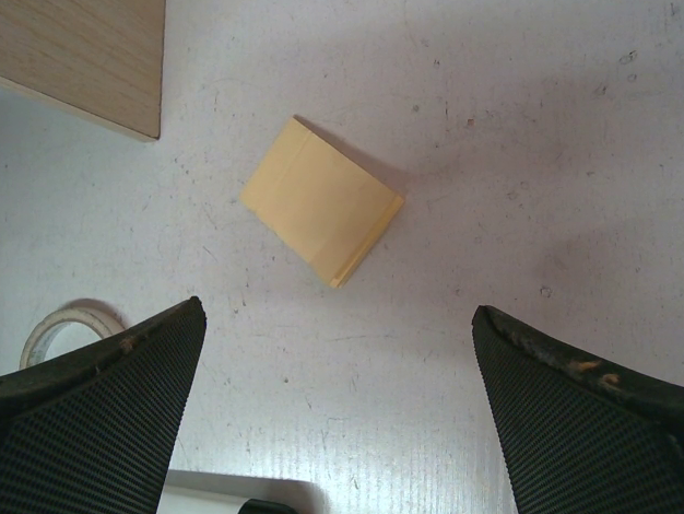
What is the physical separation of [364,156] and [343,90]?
36mm

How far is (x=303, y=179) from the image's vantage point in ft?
0.687

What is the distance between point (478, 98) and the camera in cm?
18.8

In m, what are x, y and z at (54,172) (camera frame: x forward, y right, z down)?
(0.285, -0.190, -0.056)

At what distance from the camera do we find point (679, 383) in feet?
0.509

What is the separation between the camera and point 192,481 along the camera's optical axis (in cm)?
22.8

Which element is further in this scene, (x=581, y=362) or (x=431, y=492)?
(x=431, y=492)

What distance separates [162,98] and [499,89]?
0.615 feet

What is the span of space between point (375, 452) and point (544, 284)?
0.104 metres

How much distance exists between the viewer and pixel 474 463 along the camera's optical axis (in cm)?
17.9

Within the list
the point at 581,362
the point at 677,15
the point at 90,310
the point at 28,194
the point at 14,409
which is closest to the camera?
the point at 14,409

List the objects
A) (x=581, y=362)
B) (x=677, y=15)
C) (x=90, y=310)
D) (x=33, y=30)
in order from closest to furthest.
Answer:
1. (x=581, y=362)
2. (x=677, y=15)
3. (x=33, y=30)
4. (x=90, y=310)

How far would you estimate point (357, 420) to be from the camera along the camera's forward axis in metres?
0.198

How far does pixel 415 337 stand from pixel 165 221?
0.155m

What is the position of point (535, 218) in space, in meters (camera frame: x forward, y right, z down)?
(0.176, 0.079, -0.016)

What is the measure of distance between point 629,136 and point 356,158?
0.112 meters

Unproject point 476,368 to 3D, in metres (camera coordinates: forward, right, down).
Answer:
(0.181, 0.057, 0.047)

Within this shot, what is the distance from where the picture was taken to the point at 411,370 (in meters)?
0.191

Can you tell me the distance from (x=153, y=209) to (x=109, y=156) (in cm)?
5.1

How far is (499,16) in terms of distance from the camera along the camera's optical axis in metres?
0.187

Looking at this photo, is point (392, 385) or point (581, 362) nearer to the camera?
point (581, 362)

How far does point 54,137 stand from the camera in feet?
0.941
